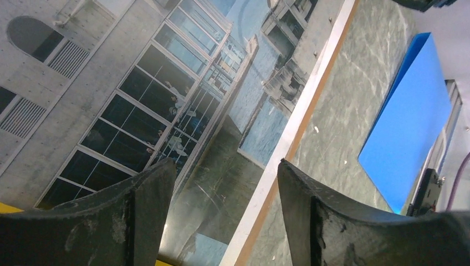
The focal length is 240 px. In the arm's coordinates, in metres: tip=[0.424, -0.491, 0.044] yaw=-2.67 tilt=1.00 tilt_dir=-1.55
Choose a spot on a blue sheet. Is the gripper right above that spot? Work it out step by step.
Blue sheet: pixel (413, 114)
Where the gripper would land: (208, 158)
Error right in the picture ~ 0.334 m
Error up in the picture ~ 0.044 m
Picture right, in the arm's axes = (cos(yaw), sin(yaw)) = (cos(-2.67), sin(-2.67)) = (-0.891, -0.454)
Picture up, in the arm's axes = (-sin(yaw), cos(yaw)) = (0.454, -0.891)
Move = error right * picture right + error up * picture up = 0.334 * (-0.891, -0.454) + 0.044 * (0.454, -0.891) = (-0.278, -0.191) m
Goal = tip + move = (0.424, -0.491) + (-0.278, -0.191) = (0.146, -0.682) m
Length of the move = sqrt((-0.278)**2 + (-0.191)**2) = 0.337 m
Lined up (within 0.02 m)? 0.337 >= 0.02, so no
